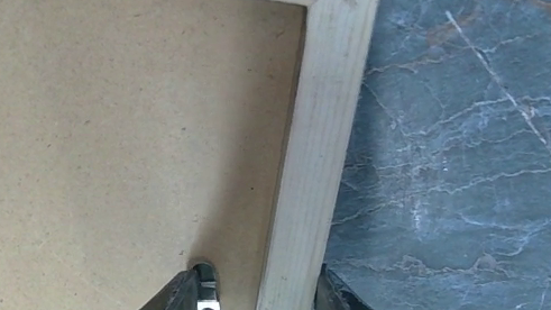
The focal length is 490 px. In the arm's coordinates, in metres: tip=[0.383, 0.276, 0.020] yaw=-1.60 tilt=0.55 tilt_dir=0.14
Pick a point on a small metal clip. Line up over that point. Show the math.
Small metal clip: at (209, 302)
Going straight down, the gripper lands at: (255, 279)
Offset right in the image ≈ -0.016 m
Offset up in the image ≈ -0.009 m
Image right, in the arm's axes = (cos(yaw), sin(yaw)) = (cos(-1.60), sin(-1.60)) = (-0.029, -1.000)
Image up, in the arm's axes = (-sin(yaw), cos(yaw)) = (1.000, -0.029)
Move = offset right × image right + offset up × image up = -0.016 × (-0.029, -1.000) + (-0.009) × (1.000, -0.029) = (-0.009, 0.016) m
New position = tip + move = (0.383, 0.276) + (-0.009, 0.016) = (0.374, 0.292) m
Length of the move = √((-0.009)² + 0.016²) = 0.018 m
Lined up before moving (within 0.02 m)? 0.018 < 0.02, so yes
